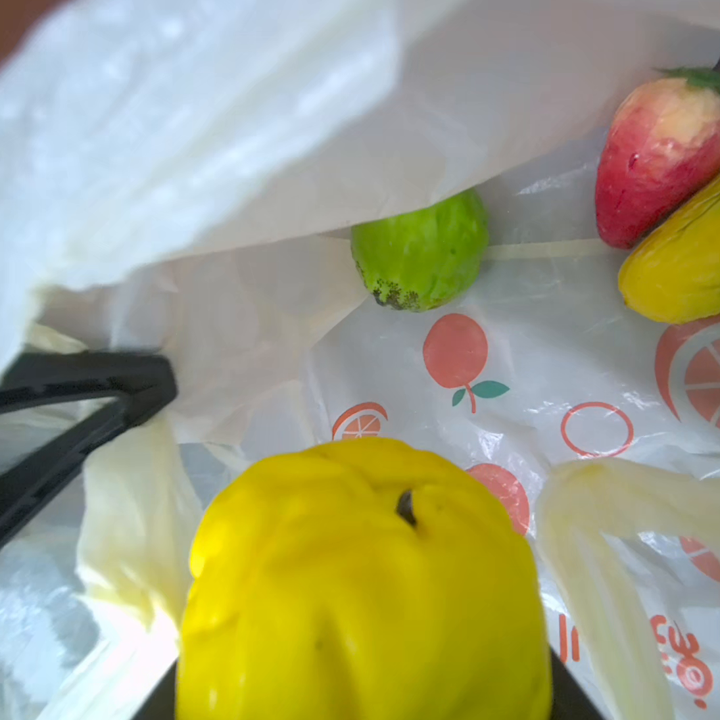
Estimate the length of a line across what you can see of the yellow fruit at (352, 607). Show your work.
Actual size ≈ 5.7 cm
Endpoints: (187, 607), (542, 607)
Apparent size = 542 - 187 = 355 px
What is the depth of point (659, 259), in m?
0.199
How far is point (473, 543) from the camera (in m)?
0.072
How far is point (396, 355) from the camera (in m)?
0.303
